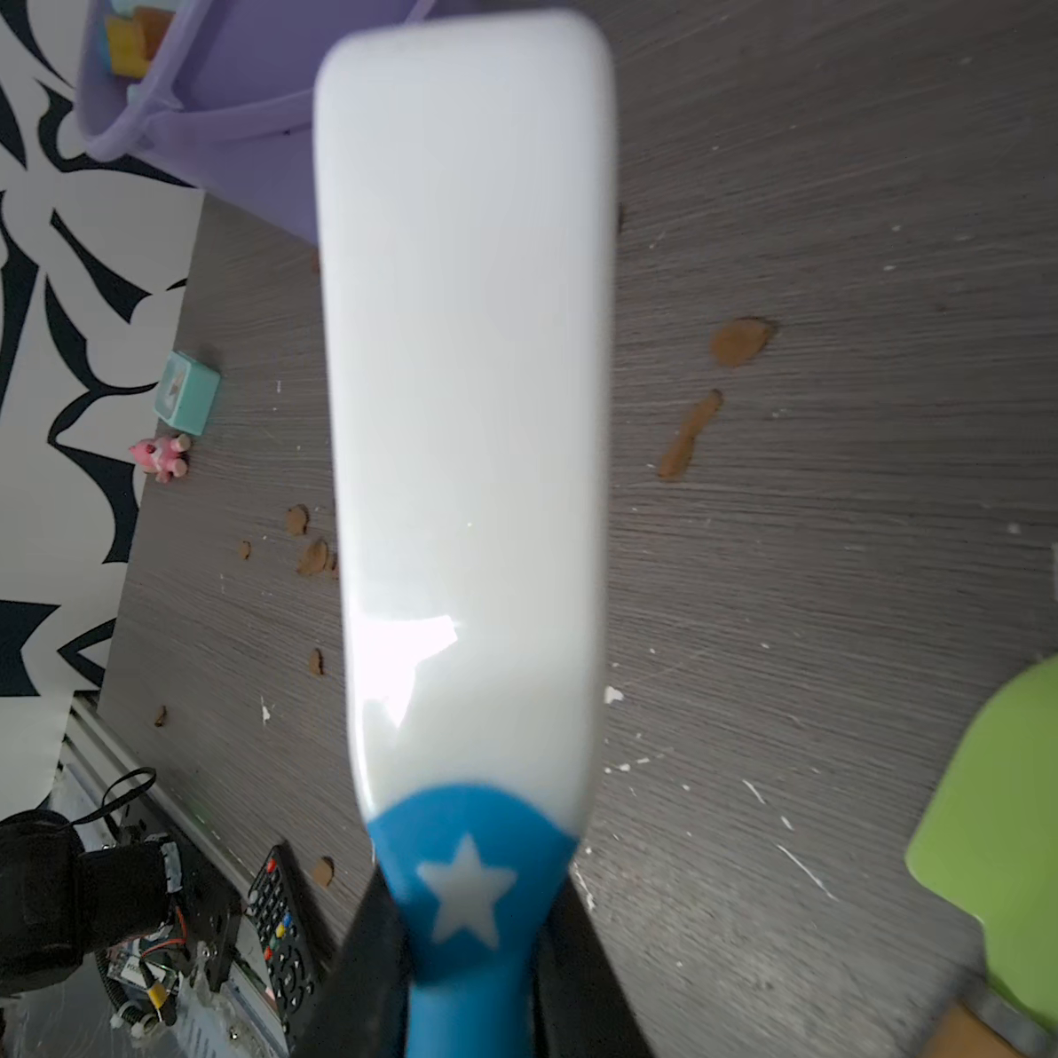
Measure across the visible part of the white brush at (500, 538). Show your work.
Real size ≈ 3.1 cm
Edge pixels: (338, 538), (606, 538)
Apparent size = 606 - 338 = 268 px
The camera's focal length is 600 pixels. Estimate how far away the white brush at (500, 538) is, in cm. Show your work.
Depth = focal length × real size / apparent size = 600 × 3.1 / 268 = 6.9 cm
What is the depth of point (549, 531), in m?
0.067
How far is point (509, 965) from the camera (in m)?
0.069
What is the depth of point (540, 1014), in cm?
6.4
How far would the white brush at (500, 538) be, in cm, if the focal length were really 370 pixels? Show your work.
Depth = focal length × real size / apparent size = 370 × 3.1 / 268 = 4.3 cm
